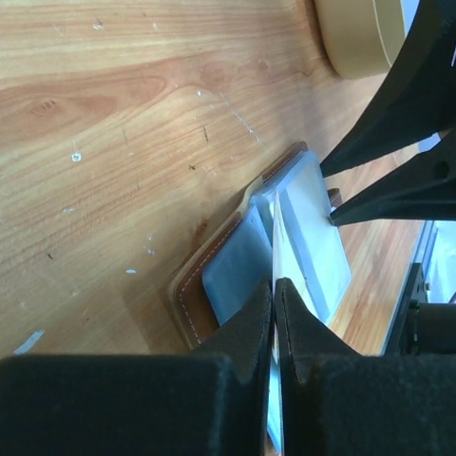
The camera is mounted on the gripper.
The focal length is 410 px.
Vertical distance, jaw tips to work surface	0.036 m
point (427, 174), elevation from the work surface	0.079 m
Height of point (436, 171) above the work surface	0.084 m
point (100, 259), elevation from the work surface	0.000 m
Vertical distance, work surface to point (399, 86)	0.068 m
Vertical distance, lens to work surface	0.111 m
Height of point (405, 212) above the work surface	0.059 m
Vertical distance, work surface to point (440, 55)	0.089 m
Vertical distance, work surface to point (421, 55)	0.082 m
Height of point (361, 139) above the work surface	0.042 m
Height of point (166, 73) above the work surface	0.000 m
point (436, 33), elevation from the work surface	0.090 m
